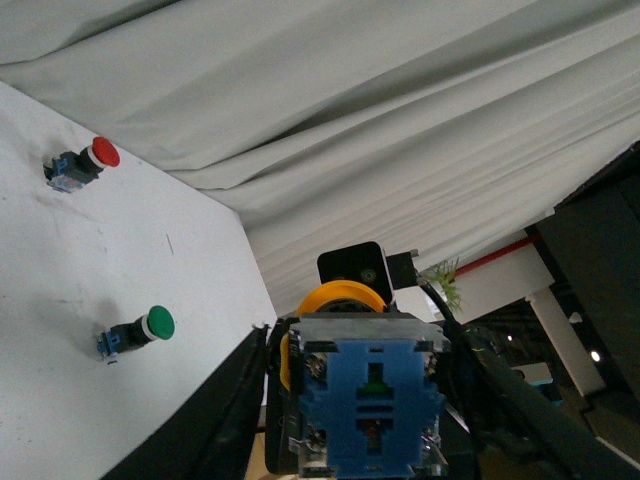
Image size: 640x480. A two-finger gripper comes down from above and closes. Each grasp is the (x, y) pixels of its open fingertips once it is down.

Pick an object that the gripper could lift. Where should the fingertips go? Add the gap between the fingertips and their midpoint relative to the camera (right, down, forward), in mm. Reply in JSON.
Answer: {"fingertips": [[128, 307], [152, 357]], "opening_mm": 59, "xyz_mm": [-192, 93, 420]}

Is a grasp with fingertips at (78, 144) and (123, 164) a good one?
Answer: No

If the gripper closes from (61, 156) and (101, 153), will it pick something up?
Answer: Yes

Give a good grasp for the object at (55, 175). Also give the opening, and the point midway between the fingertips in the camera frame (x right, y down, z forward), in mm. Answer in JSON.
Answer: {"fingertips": [[65, 149], [108, 176]], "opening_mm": 62, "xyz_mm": [-272, -95, 461]}

